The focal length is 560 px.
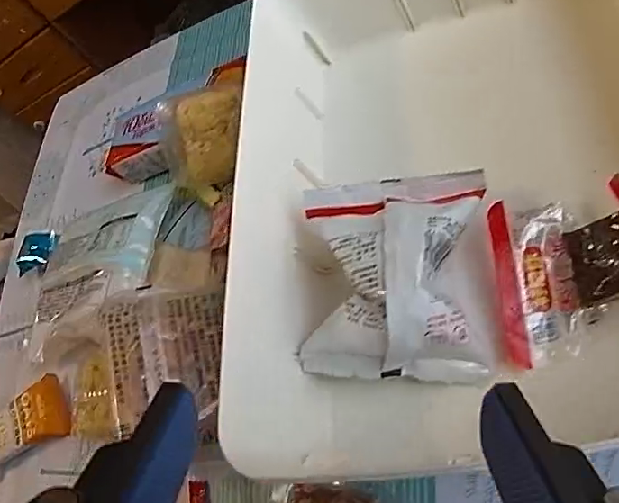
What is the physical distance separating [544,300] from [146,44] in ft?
4.565

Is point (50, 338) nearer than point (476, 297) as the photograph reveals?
No

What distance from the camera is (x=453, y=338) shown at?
0.242 m

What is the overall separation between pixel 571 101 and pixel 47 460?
461 mm

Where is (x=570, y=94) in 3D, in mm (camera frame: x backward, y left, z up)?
(-302, -159, 97)

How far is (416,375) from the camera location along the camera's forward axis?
0.853ft

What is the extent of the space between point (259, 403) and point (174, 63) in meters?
0.392

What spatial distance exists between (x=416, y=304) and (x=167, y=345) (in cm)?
13.9

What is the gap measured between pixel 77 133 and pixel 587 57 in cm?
49.8

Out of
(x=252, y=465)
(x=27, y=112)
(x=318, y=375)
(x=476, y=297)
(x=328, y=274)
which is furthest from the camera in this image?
(x=27, y=112)

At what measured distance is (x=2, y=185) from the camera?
4.700ft

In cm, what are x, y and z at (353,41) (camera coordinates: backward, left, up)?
(-38.3, -3.1, 15.4)

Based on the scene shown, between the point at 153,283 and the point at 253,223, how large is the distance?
144mm

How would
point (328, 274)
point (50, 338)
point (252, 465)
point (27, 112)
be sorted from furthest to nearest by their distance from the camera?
point (27, 112), point (50, 338), point (328, 274), point (252, 465)

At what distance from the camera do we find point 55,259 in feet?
1.398

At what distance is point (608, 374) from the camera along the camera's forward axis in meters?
0.233

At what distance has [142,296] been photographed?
0.326 metres

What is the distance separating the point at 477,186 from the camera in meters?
0.263

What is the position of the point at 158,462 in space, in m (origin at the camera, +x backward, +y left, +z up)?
(-0.093, 0.028, -0.039)

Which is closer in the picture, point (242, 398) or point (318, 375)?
point (242, 398)

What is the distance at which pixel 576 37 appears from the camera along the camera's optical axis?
315 mm

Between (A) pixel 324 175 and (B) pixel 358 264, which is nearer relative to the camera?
(B) pixel 358 264

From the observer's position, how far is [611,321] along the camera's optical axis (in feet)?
0.794
